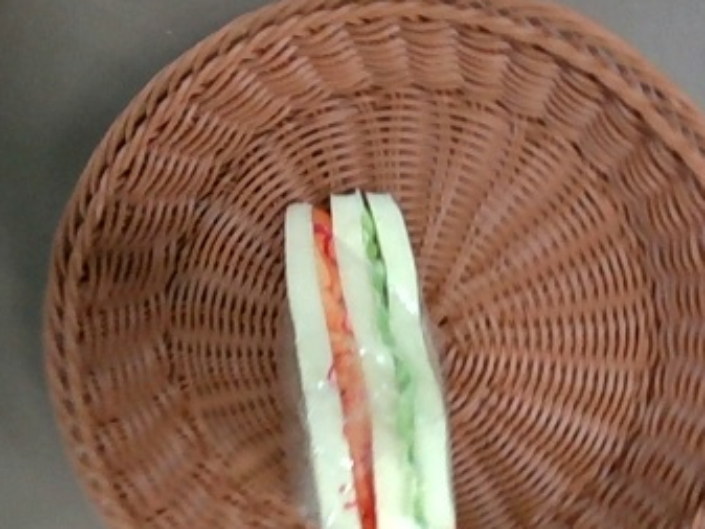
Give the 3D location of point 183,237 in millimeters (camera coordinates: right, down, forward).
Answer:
(-75, -12, 366)

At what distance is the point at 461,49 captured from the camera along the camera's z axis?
0.311 metres

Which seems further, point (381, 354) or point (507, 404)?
point (507, 404)

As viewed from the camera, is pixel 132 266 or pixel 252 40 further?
pixel 132 266

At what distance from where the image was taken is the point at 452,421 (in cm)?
36.3

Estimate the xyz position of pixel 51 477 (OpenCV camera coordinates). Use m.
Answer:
(-0.150, 0.107, 0.408)

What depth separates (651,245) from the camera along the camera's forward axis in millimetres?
335

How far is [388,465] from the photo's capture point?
0.269 m

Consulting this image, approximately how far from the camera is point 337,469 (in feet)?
0.881

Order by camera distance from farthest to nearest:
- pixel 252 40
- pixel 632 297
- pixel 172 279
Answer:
pixel 172 279 > pixel 632 297 > pixel 252 40

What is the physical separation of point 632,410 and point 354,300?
14.4 centimetres

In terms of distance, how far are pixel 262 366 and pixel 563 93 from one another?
176mm

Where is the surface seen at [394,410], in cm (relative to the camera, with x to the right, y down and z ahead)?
(1.5, 5.1, 28.0)

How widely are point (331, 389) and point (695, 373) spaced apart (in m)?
0.156

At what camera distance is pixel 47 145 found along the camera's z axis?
379 mm

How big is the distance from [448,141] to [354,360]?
0.107 meters

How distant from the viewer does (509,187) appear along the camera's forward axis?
1.110 feet

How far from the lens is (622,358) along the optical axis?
1.147 feet

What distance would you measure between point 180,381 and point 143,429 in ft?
0.093

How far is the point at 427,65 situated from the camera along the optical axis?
0.326 meters

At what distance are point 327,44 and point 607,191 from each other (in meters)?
0.131

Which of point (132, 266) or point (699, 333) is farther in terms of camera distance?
point (132, 266)

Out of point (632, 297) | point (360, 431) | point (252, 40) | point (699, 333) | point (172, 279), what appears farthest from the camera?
point (172, 279)
